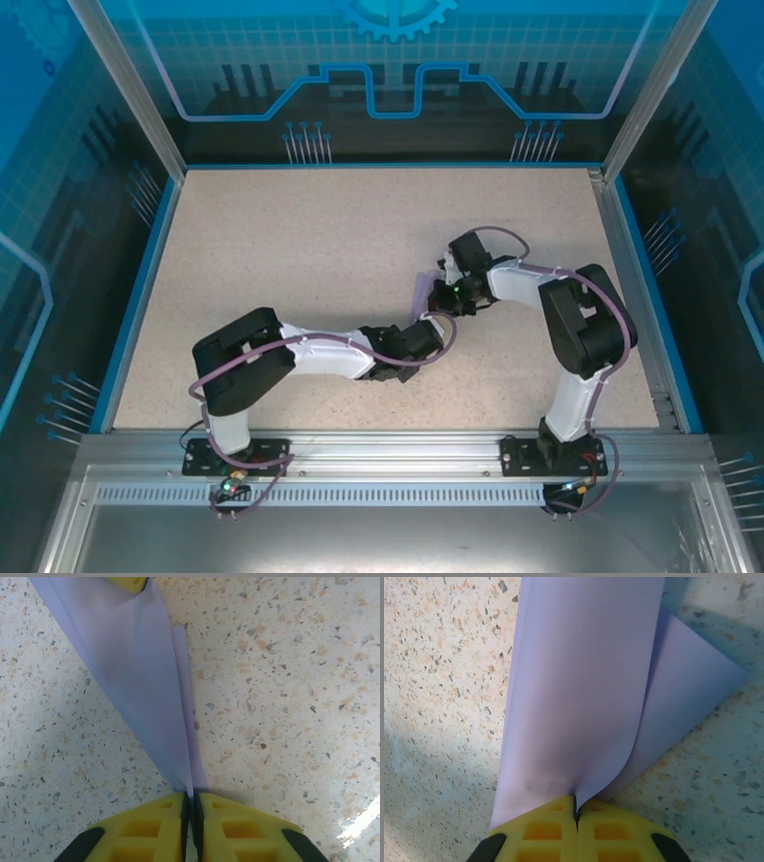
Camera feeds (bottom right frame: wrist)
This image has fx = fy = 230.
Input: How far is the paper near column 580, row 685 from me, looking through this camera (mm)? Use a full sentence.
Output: Relative to the camera, the paper near column 580, row 685 sits at a depth of 75 millimeters.
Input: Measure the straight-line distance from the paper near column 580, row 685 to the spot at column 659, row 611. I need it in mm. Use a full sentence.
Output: The segment joining the paper near column 580, row 685 and the spot at column 659, row 611 has a length of 30 millimeters.
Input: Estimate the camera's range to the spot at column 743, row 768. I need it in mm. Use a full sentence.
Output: The distance from the camera to the spot at column 743, row 768 is 62 millimeters.
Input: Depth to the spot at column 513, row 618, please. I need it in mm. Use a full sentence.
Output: From where the picture was taken, the spot at column 513, row 618 is about 88 millimeters away.
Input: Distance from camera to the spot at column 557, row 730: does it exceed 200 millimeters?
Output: no
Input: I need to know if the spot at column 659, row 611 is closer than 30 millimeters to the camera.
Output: no
